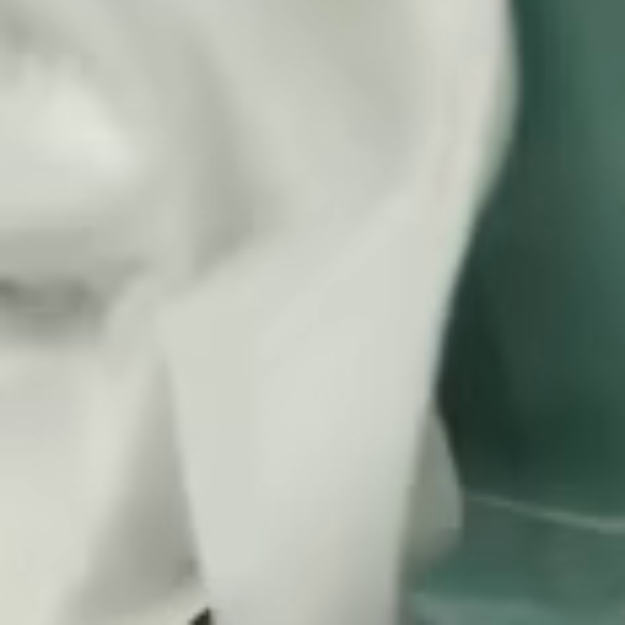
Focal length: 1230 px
- Point (573, 94) — depth? Use metres. Number only.
= 0.144
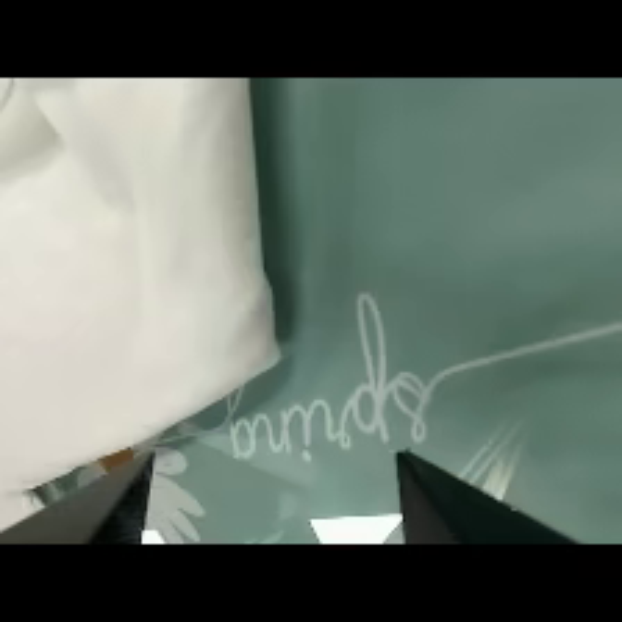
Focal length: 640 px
- Point (217, 234) — depth? Use metres. Number only.
= 0.195
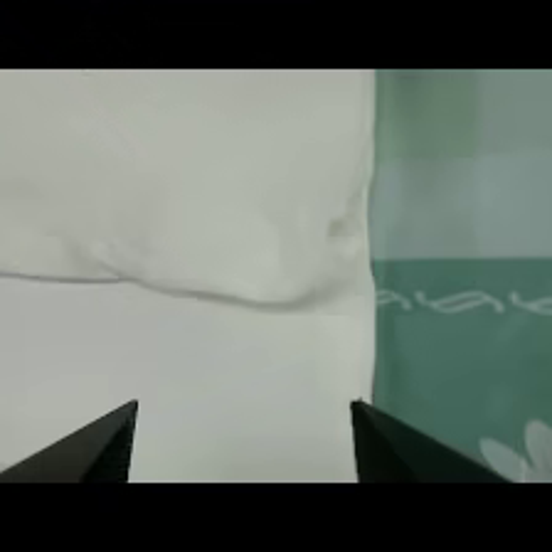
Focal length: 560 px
- Point (417, 316) — depth? Use metres. Number only.
= 0.254
